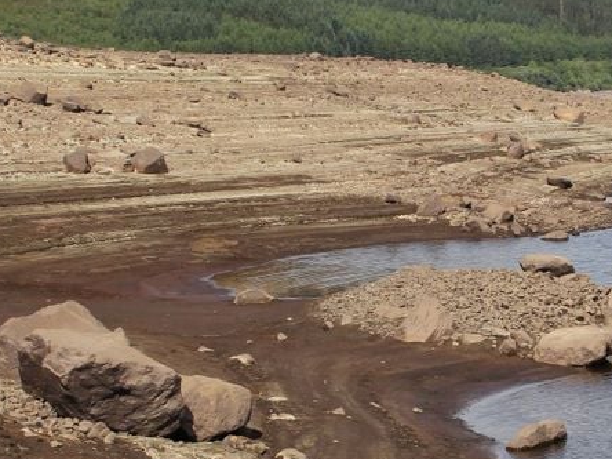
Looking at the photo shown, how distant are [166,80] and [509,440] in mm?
40480

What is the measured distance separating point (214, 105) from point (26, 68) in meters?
7.05

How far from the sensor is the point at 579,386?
24737 millimetres

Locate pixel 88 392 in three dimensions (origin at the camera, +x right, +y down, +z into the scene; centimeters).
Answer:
(-253, 190, 1756)

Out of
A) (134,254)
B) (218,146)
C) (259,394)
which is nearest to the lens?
(259,394)

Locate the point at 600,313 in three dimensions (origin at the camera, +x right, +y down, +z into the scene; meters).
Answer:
(5.67, 1.61, 28.57)

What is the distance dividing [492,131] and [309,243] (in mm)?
26955

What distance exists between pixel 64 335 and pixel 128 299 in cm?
1239

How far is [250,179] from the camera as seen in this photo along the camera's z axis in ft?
153

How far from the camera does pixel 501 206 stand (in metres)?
44.7

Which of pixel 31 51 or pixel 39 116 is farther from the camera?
pixel 31 51

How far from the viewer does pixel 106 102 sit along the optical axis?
53816 millimetres

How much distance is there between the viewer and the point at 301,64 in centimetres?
7515

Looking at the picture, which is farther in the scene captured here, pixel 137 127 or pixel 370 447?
pixel 137 127

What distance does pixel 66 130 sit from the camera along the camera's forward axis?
158 feet

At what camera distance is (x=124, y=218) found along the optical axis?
39.3 metres

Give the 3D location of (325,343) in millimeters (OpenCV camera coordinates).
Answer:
(351, 2016, 26372)

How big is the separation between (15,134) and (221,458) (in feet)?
99.5

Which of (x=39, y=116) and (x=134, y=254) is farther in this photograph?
(x=39, y=116)

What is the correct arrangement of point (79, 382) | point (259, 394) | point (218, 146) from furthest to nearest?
point (218, 146), point (259, 394), point (79, 382)

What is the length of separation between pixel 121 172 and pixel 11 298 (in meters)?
16.0

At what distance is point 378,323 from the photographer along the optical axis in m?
27.7

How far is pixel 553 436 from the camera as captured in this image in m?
20.9
